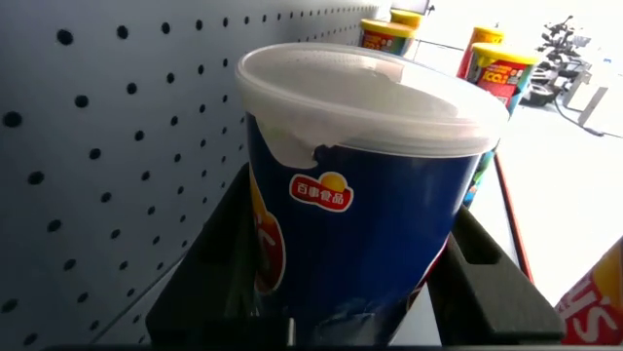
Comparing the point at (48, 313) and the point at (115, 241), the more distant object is the point at (115, 241).
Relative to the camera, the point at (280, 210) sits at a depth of 6 centimetres.
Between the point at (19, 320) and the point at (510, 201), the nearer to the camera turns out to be the point at (19, 320).
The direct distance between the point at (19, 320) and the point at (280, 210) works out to 16 centimetres.
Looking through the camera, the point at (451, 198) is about 6 centimetres away.
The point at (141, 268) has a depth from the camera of 21 centimetres.
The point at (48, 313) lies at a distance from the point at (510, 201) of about 53 centimetres.
